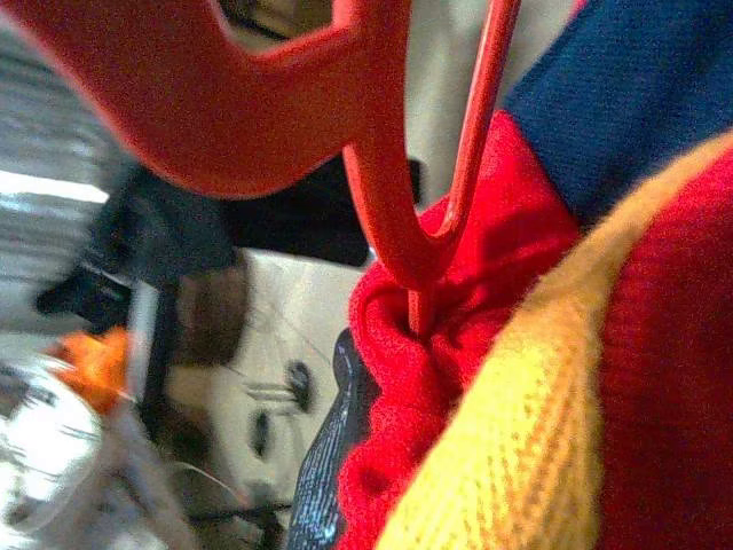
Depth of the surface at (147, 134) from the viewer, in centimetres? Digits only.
4
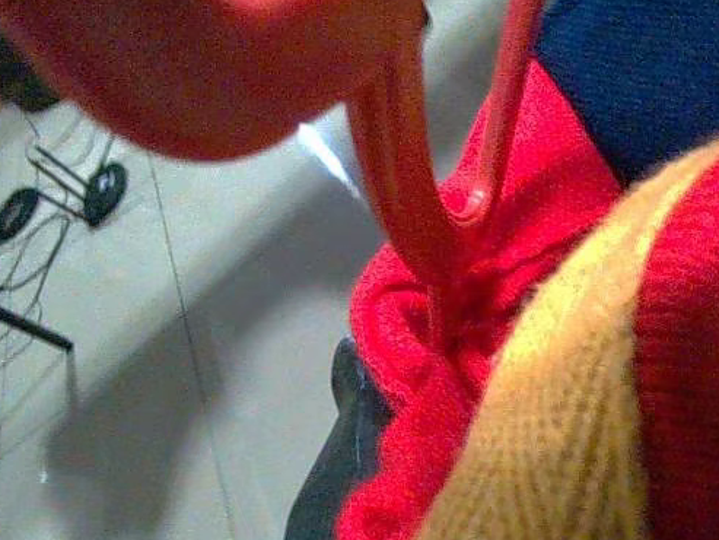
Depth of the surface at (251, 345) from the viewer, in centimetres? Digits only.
101
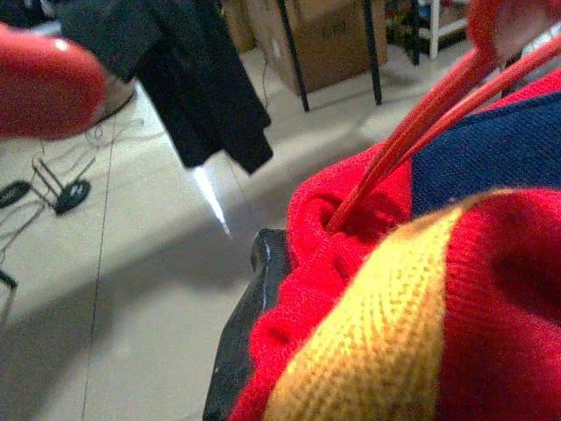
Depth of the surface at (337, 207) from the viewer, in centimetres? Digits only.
8
